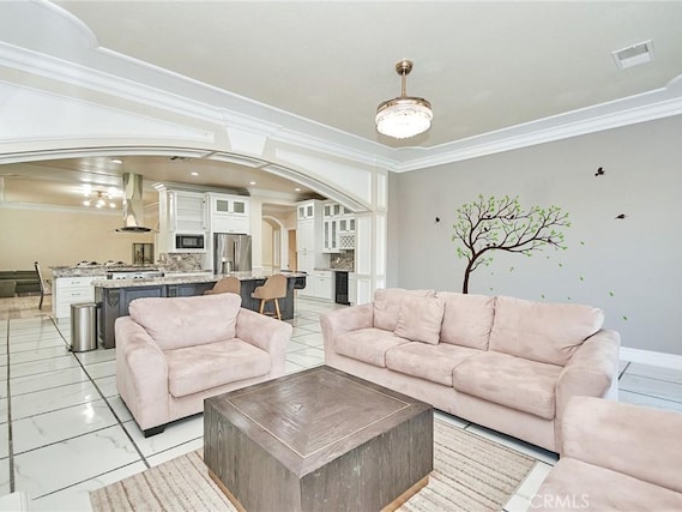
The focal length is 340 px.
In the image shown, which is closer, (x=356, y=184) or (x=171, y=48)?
(x=171, y=48)

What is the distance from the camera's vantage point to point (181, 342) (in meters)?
2.91

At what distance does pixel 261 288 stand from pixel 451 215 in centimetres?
337

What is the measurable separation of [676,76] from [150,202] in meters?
11.5

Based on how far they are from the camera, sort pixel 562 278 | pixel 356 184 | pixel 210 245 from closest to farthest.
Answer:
pixel 562 278 → pixel 356 184 → pixel 210 245

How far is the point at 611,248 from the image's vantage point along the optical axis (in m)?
4.32

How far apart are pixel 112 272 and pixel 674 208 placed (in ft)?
28.4

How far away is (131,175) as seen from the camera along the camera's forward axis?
6.59 m

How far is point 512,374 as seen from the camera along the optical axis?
2362mm

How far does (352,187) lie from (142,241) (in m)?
10.6

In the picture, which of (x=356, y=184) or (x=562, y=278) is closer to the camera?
(x=562, y=278)

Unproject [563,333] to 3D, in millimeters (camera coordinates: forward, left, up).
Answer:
(2584, -1633, -573)

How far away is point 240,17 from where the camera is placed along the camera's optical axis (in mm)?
2428

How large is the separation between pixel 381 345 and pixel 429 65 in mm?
2526

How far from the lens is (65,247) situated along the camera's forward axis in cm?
1112

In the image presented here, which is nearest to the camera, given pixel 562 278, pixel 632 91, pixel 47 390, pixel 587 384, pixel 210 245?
pixel 587 384

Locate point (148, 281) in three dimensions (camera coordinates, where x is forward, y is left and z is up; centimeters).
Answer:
(483, 278, -36)

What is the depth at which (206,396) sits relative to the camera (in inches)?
101

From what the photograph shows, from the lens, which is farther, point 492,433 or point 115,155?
point 115,155

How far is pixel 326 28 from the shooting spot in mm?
2555

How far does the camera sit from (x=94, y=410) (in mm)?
2684

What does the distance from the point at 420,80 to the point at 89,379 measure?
173 inches

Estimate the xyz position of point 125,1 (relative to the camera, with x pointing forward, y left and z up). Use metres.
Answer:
(2.24, 1.44, 1.70)
